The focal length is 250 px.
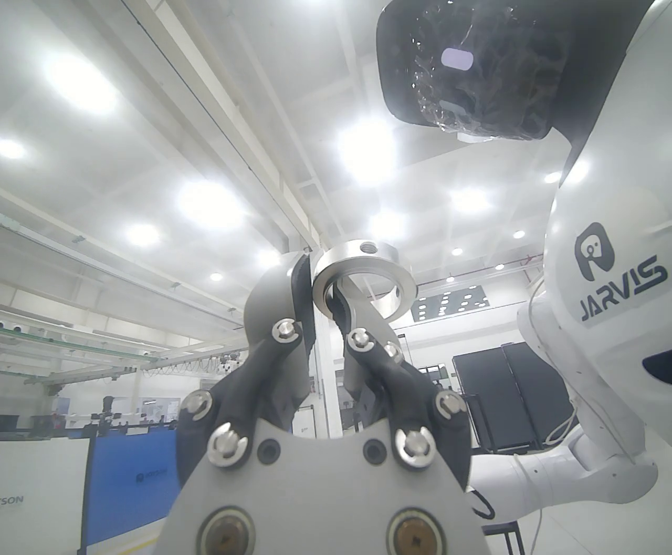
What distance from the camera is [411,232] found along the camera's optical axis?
575.5 centimetres

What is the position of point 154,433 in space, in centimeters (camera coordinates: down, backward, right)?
(190.5, -292.5, -208.8)

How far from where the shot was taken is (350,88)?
11.408 ft

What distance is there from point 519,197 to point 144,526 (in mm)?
7846

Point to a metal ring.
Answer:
(364, 278)

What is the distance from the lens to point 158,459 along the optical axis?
9.335ft

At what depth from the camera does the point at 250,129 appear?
370.6 centimetres

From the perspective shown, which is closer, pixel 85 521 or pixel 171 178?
pixel 85 521

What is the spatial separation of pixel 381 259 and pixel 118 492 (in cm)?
386.1

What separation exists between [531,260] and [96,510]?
9.162m

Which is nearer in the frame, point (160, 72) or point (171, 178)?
point (160, 72)

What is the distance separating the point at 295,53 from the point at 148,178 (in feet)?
9.122

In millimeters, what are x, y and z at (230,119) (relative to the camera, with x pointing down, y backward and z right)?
(-2057, -3212, -1252)

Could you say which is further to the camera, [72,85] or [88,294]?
[88,294]

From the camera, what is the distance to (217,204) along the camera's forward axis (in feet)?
14.353

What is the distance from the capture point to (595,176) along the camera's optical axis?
0.475 feet

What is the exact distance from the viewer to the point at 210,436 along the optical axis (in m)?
0.065

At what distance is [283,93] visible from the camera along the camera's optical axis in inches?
138.12
